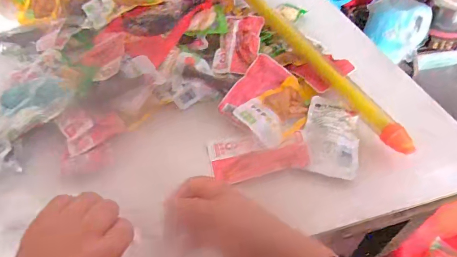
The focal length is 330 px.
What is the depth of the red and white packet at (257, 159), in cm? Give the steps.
Edge pixels: (211, 165), (307, 144)
True size ≈ 13.6 cm
Apparent size = √((307 − 211)² + (165 − 144)²) = 98 px
Distance = focal length × true size / apparent size = 330 × 13.6 / 98 = 45.8 cm
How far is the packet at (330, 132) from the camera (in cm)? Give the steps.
Edge pixels: (329, 99), (329, 176)
True size ≈ 11.1 cm
Apparent size = 176 − 99 = 77 px
Distance = focal length × true size / apparent size = 330 × 11.1 / 77 = 47.6 cm
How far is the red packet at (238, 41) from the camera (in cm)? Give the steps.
Edge pixels: (248, 15), (236, 74)
True size ≈ 10.5 cm
Apparent size = √((248 − 236)² + (74 − 15)²) = 60 px
Distance = focal length × true size / apparent size = 330 × 10.5 / 60 = 57.8 cm
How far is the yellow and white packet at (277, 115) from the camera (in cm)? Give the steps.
Edge pixels: (255, 135), (311, 92)
True size ≈ 10.6 cm
Apparent size = √((311 − 255)² + (135 − 92)²) = 71 px
Distance = focal length × true size / apparent size = 330 × 10.6 / 71 = 49.3 cm
